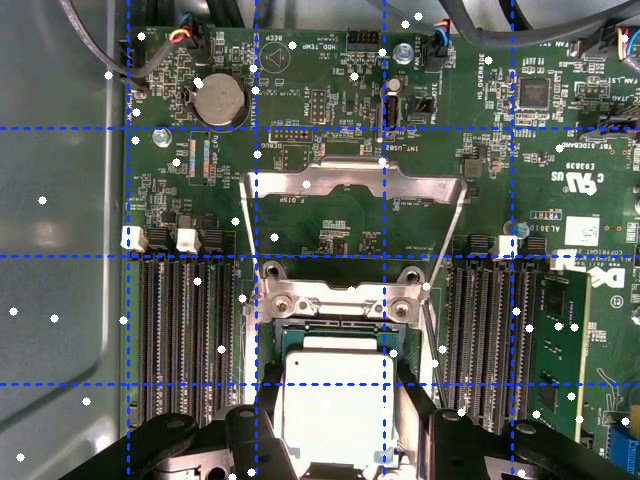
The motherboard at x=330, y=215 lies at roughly 16 cm from the camera.
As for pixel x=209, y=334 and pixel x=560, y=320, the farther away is pixel x=209, y=334.
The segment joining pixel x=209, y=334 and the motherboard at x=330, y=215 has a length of 7 cm.
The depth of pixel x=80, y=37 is 13 cm.
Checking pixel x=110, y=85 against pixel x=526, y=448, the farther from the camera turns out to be pixel x=110, y=85.
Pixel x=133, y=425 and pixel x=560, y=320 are 17 cm apart.
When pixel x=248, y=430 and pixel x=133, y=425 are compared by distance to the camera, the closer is pixel x=248, y=430.
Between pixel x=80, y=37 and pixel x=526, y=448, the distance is 18 cm.
